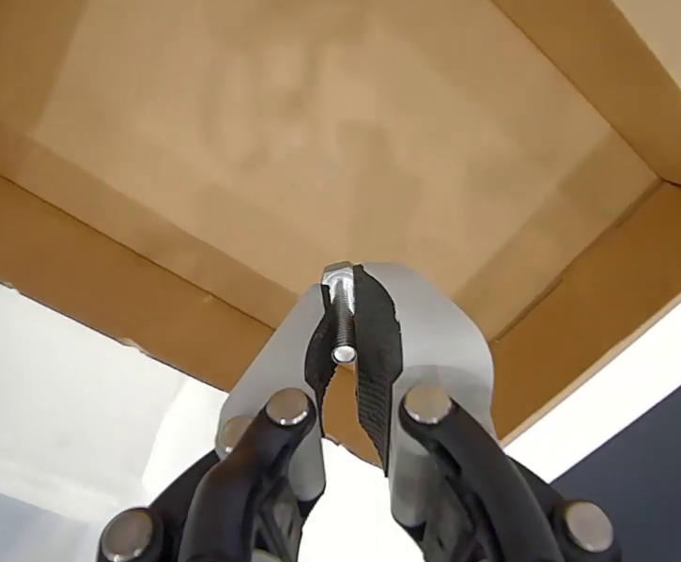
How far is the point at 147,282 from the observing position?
0.242 metres

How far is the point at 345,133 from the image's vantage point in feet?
0.722

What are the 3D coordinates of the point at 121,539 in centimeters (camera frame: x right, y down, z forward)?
(-3.4, 4.0, 6.9)

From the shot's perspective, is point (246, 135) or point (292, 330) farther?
point (246, 135)

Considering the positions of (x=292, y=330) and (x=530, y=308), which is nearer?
(x=292, y=330)

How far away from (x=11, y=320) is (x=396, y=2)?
0.914 feet

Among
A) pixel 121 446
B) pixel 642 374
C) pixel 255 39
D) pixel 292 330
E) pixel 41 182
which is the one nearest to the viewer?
pixel 292 330

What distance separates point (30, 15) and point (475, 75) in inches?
7.63

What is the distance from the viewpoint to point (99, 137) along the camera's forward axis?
226mm

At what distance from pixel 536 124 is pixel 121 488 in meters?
0.393

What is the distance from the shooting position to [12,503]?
37.0cm

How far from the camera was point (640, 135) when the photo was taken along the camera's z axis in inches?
7.78

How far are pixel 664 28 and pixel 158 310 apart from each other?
24.0 centimetres

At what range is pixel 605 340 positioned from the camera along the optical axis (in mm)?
203

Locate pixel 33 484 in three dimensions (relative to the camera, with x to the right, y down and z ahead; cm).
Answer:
(-24.5, 16.2, 36.5)

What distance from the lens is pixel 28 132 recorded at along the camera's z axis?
0.226m

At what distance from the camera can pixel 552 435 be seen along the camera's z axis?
321mm

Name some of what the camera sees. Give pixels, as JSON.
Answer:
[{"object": "silver threaded bolt", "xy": [343, 329]}]
